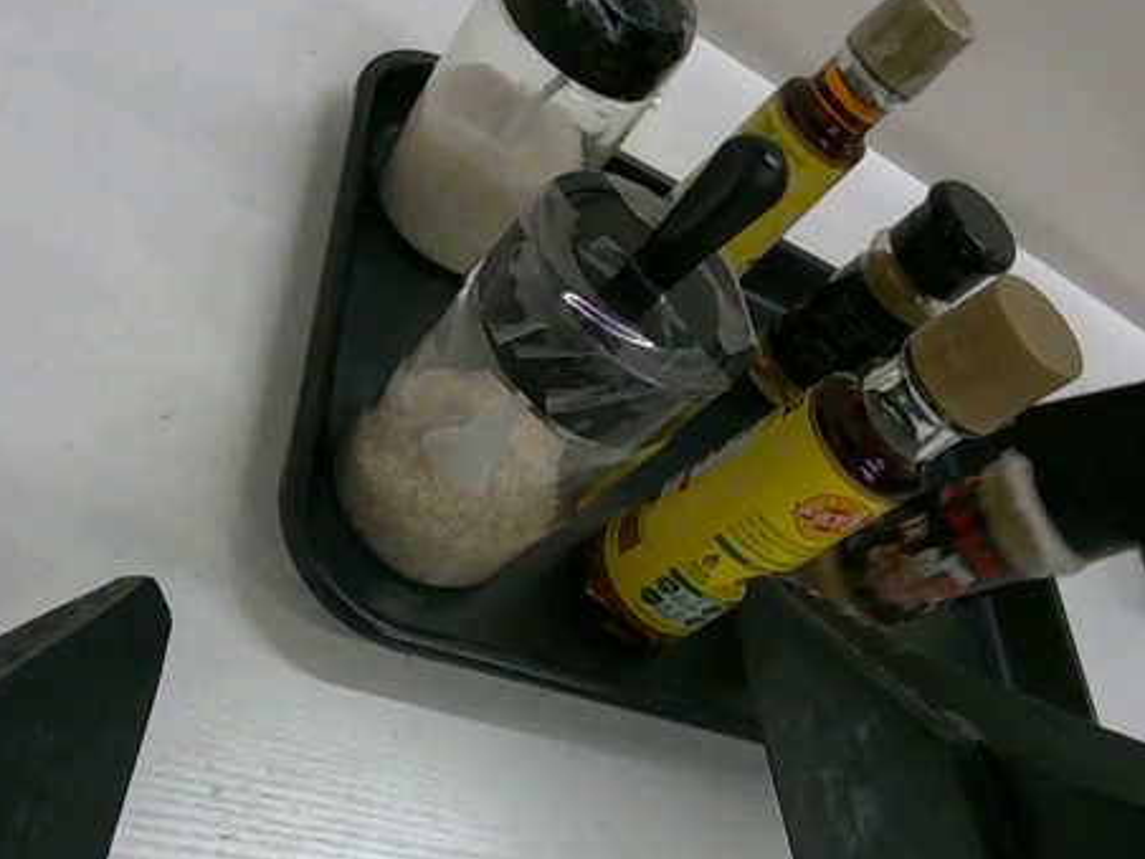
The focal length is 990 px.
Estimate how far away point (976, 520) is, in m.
0.289
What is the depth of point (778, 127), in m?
0.322
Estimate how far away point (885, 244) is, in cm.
36.8
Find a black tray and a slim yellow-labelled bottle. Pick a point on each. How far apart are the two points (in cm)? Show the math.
Black tray: pixel (525, 627), depth ≈ 29.8 cm
Slim yellow-labelled bottle: pixel (839, 457), depth ≈ 24.1 cm
Difference across the image ≈ 8.9 cm
Depth difference = 29.8 − 24.1 = 5.7 cm
Total distance = √(difference across the image² + depth difference²) = √(8.9² + 5.7²) = 10.6 cm
